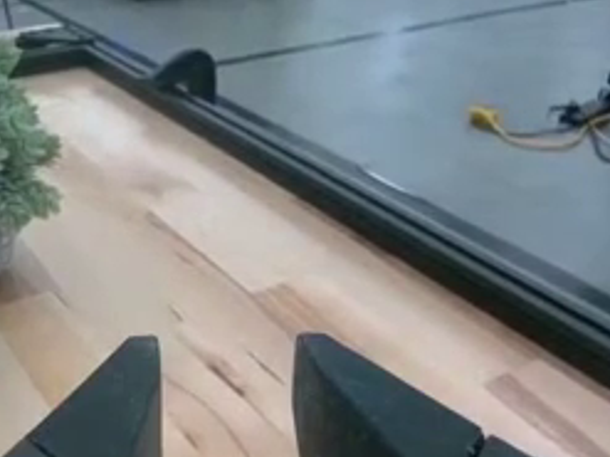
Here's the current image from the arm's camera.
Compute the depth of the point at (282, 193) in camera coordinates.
Its depth is about 553 mm.
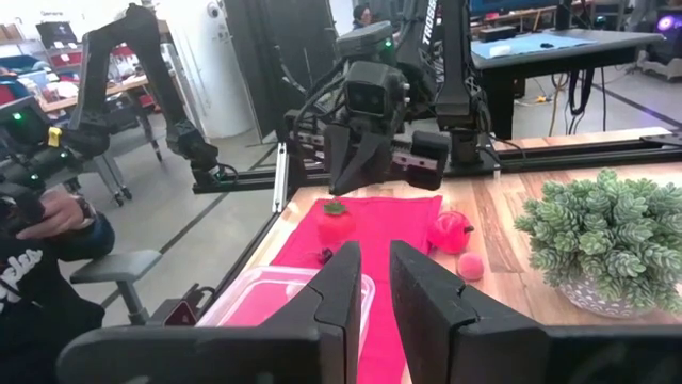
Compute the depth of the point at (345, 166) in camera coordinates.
Its depth is about 349 mm.
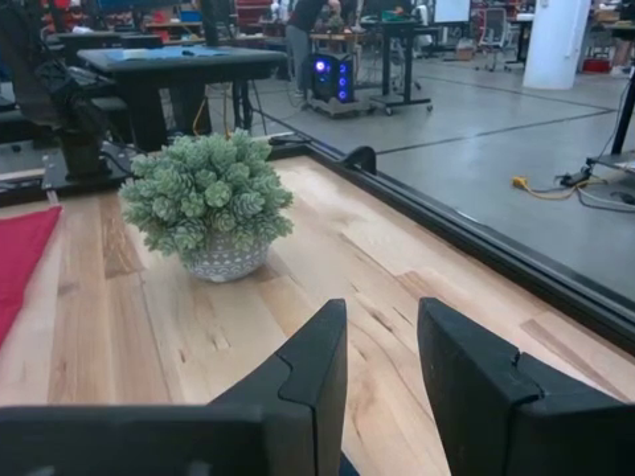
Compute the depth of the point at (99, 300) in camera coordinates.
Its depth is about 418 mm.
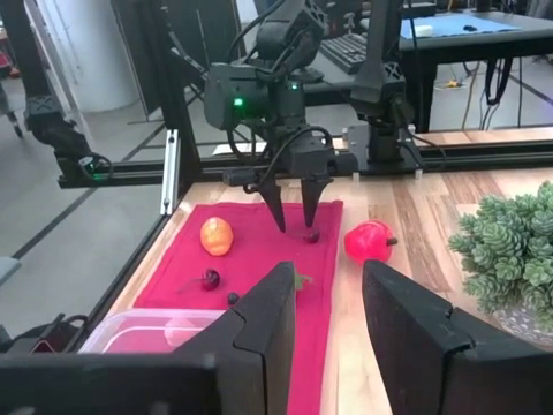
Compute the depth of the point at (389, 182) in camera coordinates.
Its depth is about 634 mm.
